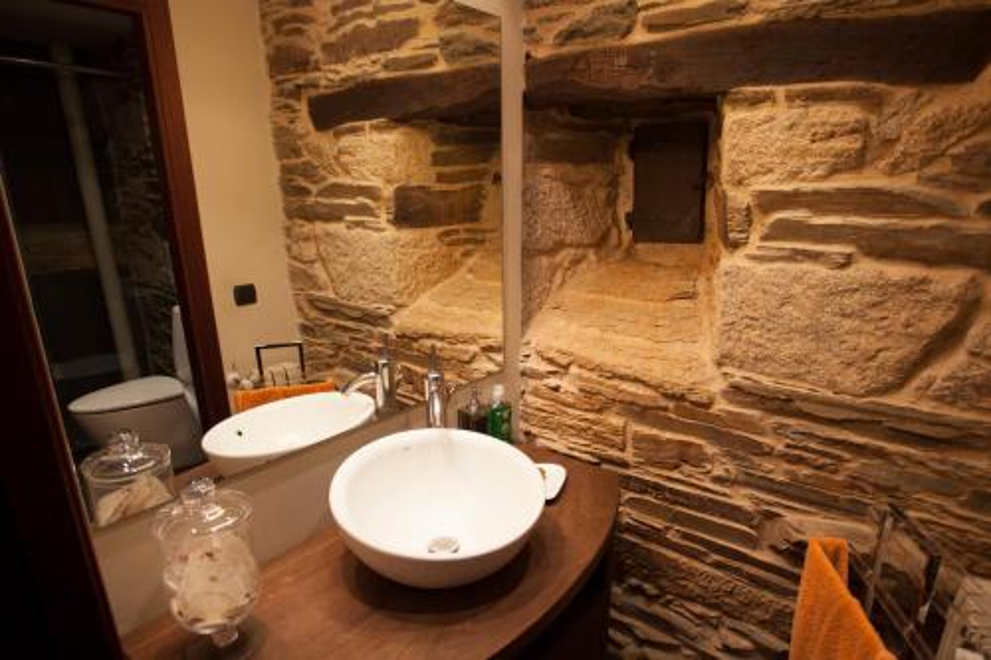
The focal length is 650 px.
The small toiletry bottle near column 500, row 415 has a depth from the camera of 1479 mm.
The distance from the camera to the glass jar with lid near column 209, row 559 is 900 mm.
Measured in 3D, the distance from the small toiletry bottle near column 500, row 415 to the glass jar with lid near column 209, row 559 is 719 mm.
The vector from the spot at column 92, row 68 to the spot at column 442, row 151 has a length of 682 mm.
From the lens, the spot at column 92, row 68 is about 903 mm away.
